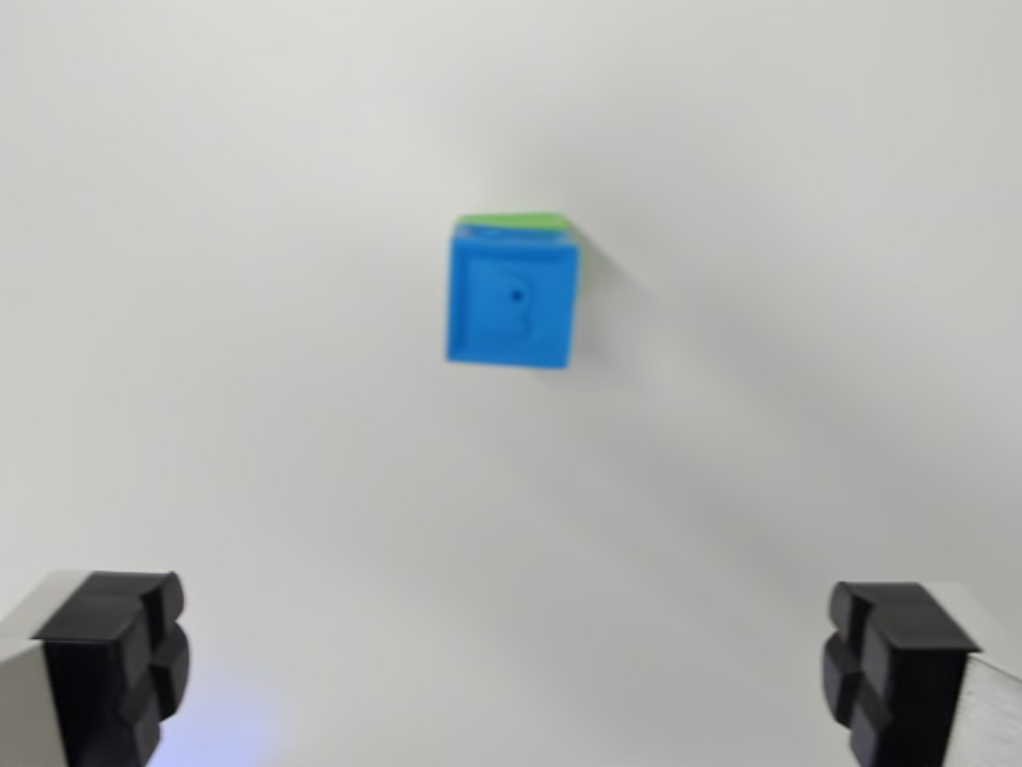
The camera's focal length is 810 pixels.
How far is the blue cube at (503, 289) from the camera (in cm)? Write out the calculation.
Real span ≈ 5.2 cm
Edges: (451, 287), (576, 292)
Apparent span = sqrt((576 - 451)^2 + (292 - 287)^2) = 125 px
Distance = focal length * real span / apparent span = 810 * 5.2 / 125 = 33.7 cm
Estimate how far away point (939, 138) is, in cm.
42.2
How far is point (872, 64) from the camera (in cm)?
41.2
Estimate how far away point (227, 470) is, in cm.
47.2
